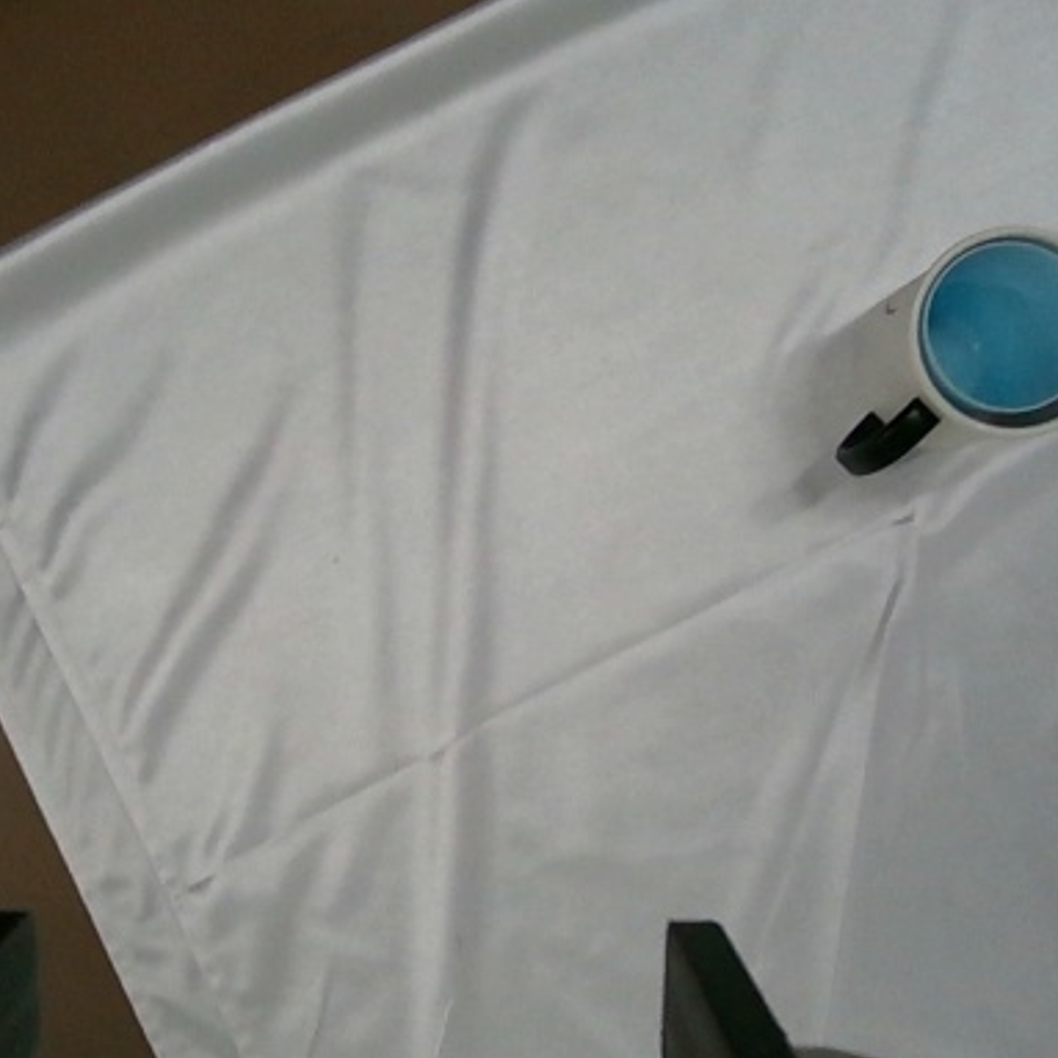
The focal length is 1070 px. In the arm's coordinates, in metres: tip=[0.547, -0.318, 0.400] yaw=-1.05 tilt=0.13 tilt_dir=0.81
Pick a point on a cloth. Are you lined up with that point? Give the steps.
Cloth: pixel (440, 620)
Spot straight below the gripper: (431, 706)
Error right in the image ≈ 0.006 m
Error up in the image ≈ 0.045 m
Image right, in the arm's axes = (cos(yaw), sin(yaw)) = (cos(-1.05), sin(-1.05)) = (0.498, -0.867)
Image up, in the arm's axes = (-sin(yaw), cos(yaw)) = (0.867, 0.498)
Move = error right × image right + error up × image up = 0.006 × (0.498, -0.867) + 0.045 × (0.867, 0.498) = (0.042, 0.017) m
Target = tip + move = (0.547, -0.318) + (0.042, 0.017) = (0.589, -0.301) m
Length of the move = √(0.042² + 0.017²) = 0.045 m
Lined up (within 0.02 m)? 0.045 ≥ 0.02, so no
